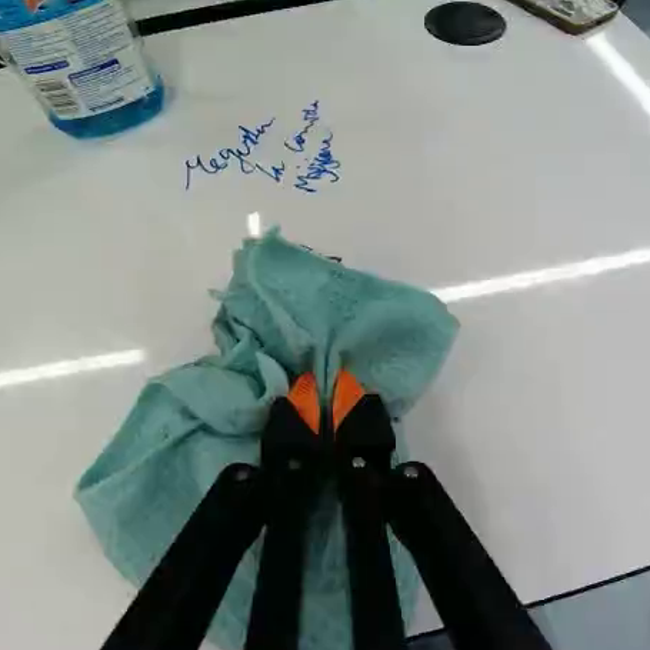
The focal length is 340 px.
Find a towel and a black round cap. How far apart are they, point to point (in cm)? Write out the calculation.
Towel: pixel (173, 450), depth ≈ 18.1 cm
Black round cap: pixel (466, 22), depth ≈ 37.9 cm
Gap across the image ≈ 47.6 cm
Depth gap = 37.9 - 18.1 = 19.8 cm
Total distance = √(gap across the image² + depth gap²) = √(47.6² + 19.8²) = 51.6 cm
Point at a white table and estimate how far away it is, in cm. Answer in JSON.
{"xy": [596, 386], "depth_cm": 21.4}
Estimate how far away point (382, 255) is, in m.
0.262
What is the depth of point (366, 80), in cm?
34.8
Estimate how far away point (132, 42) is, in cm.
28.6
